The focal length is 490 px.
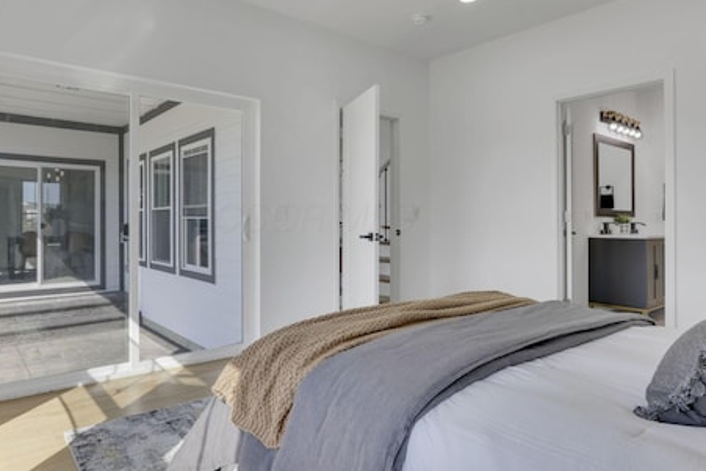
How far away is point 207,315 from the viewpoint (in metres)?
3.86

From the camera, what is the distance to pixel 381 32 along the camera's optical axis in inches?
169

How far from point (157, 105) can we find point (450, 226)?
2.93m

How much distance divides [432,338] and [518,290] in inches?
120

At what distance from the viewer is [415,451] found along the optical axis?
3.84 ft

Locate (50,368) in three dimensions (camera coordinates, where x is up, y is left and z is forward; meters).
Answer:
(-0.85, 1.92, 3.01)

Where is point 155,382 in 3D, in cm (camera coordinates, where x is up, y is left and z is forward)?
(-96, 129, 314)

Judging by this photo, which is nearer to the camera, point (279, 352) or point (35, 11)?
point (279, 352)

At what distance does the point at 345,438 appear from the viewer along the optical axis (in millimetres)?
1260

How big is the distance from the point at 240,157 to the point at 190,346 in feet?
4.96

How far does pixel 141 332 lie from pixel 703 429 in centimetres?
319

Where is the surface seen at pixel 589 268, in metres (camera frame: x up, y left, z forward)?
(-0.36, -2.67, 5.84)

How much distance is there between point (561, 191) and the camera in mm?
4263

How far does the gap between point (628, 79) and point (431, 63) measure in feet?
6.23

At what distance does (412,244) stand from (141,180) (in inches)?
104

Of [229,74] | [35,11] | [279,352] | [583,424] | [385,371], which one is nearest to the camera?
[583,424]

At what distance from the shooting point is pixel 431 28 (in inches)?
167

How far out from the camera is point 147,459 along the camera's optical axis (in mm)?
2146

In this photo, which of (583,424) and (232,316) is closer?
(583,424)

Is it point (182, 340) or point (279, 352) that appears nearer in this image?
point (279, 352)

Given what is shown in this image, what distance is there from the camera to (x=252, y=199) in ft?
12.6

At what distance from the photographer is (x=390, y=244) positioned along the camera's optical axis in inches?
193

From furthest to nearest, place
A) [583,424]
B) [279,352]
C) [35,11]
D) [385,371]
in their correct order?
1. [35,11]
2. [279,352]
3. [385,371]
4. [583,424]
